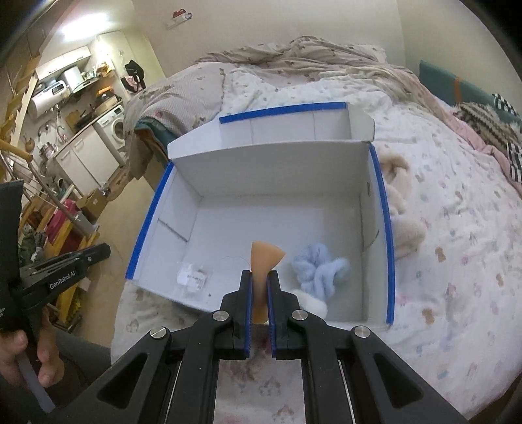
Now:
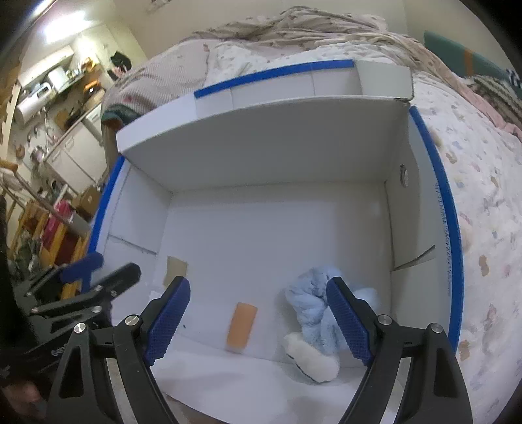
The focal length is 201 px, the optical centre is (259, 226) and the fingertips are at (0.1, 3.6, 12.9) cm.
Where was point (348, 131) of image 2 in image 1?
[332, 161]
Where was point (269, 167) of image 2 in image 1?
[279, 182]
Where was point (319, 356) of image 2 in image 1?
[314, 301]
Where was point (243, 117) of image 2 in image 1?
[260, 149]
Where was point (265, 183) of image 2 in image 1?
[274, 193]
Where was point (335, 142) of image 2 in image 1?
[324, 167]
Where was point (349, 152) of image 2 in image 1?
[333, 174]
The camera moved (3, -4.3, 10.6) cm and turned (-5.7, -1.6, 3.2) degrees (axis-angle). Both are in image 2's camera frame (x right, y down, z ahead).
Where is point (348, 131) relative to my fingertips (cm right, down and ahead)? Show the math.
Match in image 1: (332, 161)
Lens distortion: too large to triangulate
Depth: about 15.5 cm
Right of the camera: about 8.1 cm
Down from the camera: about -8.6 cm
From the fingertips = (right, down, depth) - fingertips = (8.1, -8.6, 15.5) - (0.1, 3.6, 12.9) = (8.0, -12.2, 2.6) cm
Between the fingers? no
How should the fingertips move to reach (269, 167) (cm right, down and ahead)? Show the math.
Match in image 1: (279, 182)
Lens distortion: too large to triangulate
Depth: about 22.8 cm
Right of the camera: about 1.1 cm
Down from the camera: about -6.9 cm
From the fingertips = (right, down, depth) - fingertips = (1.1, -6.9, 22.8) - (0.1, 3.6, 12.9) = (1.0, -10.5, 9.9) cm
Between the fingers? no
